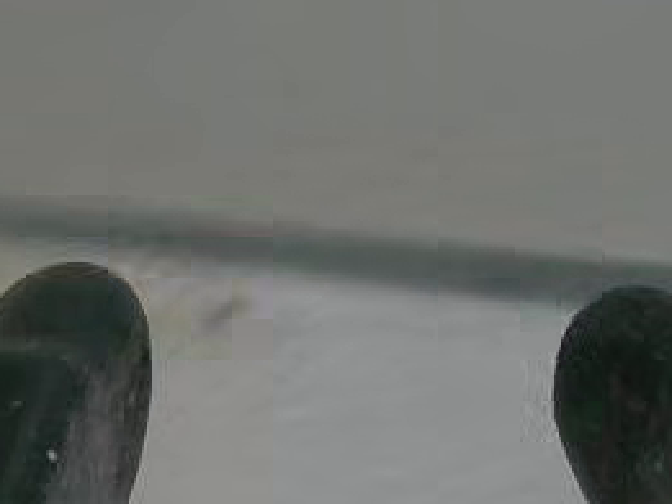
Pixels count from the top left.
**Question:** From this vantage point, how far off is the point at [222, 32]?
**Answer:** Depth: 15.9cm.

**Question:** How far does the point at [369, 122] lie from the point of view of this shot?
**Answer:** Roughly 17.3cm from the viewpoint.

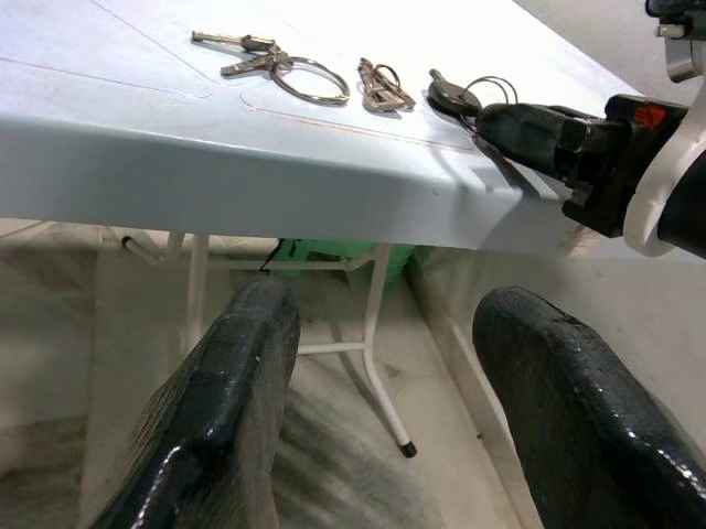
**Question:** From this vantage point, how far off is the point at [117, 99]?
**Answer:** Depth: 16.3cm.

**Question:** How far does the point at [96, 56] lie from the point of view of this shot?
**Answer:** Roughly 17.9cm from the viewpoint.

